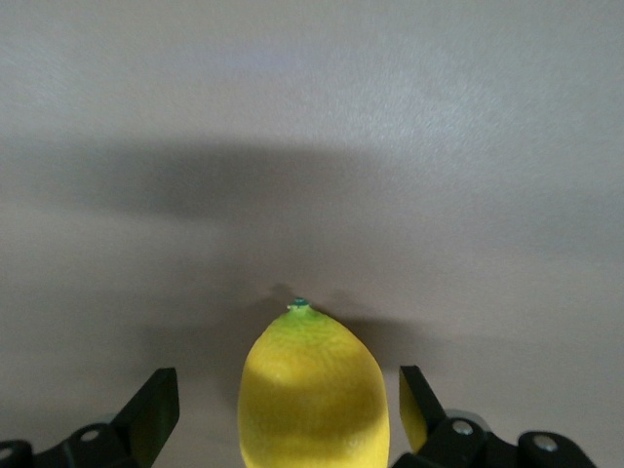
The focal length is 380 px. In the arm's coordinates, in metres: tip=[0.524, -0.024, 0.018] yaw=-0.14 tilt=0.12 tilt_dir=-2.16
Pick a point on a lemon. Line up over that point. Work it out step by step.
Lemon: pixel (313, 404)
Where the gripper would land: (289, 372)
Offset right in the image ≈ 0.011 m
Offset up in the image ≈ 0.006 m (measured parallel to the ground, though from here the point appears below the landing spot)
Image right, in the arm's axes = (cos(yaw), sin(yaw)) = (cos(-0.14), sin(-0.14)) = (0.990, -0.140)
Image up, in the arm's axes = (-sin(yaw), cos(yaw)) = (0.140, 0.990)
Move = offset right × image right + offset up × image up = 0.011 × (0.990, -0.140) + 0.006 × (0.140, 0.990) = (0.012, 0.004) m
New position = tip + move = (0.524, -0.024) + (0.012, 0.004) = (0.536, -0.020) m
Length of the move = √(0.012² + 0.004²) = 0.013 m
Already lined up (within 0.02 m)? 0.013 < 0.02, so yes
